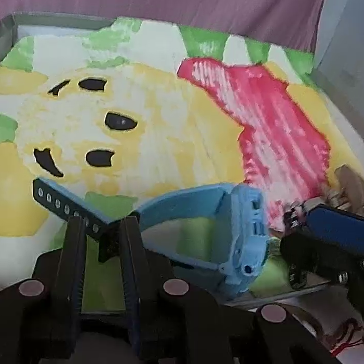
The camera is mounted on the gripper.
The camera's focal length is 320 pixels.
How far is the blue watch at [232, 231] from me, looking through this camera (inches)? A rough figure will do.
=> about 5 in
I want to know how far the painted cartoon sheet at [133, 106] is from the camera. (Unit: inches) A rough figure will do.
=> about 9 in
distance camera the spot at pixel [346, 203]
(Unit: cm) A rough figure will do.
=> about 19 cm
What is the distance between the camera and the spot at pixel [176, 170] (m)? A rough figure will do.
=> about 0.20 m
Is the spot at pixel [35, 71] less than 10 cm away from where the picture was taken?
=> no
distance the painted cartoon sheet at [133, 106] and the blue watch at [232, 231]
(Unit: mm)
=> about 138 mm
